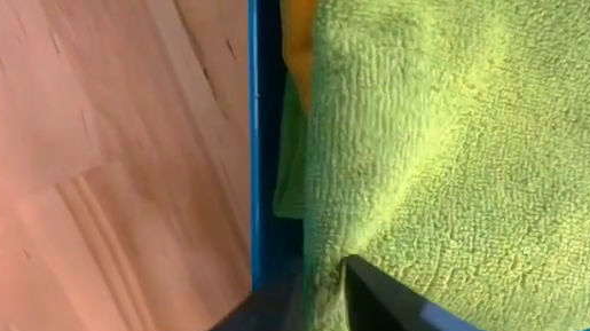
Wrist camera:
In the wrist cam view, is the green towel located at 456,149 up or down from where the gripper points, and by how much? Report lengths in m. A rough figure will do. Up 0.03 metres
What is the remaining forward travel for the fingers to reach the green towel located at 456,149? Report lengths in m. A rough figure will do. 0.03 metres
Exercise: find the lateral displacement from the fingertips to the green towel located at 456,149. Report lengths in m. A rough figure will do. Right 0.05 metres
